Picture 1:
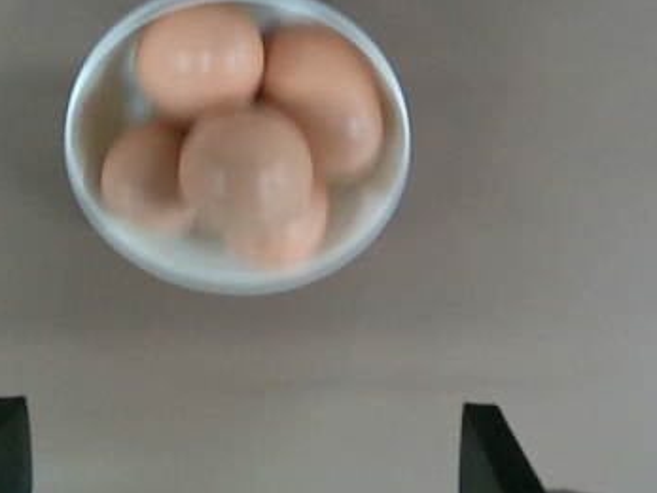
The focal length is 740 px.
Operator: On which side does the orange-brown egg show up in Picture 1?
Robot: left
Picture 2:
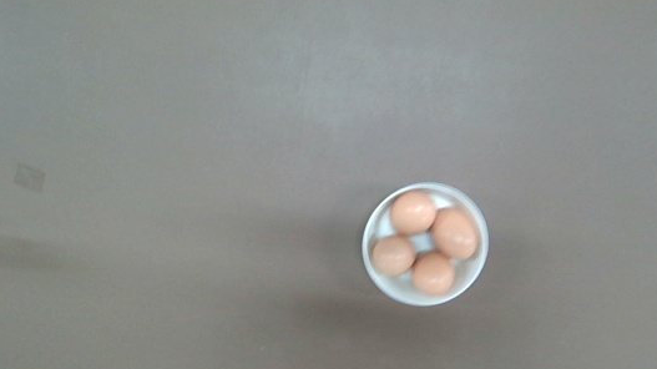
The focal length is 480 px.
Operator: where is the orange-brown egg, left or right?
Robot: right
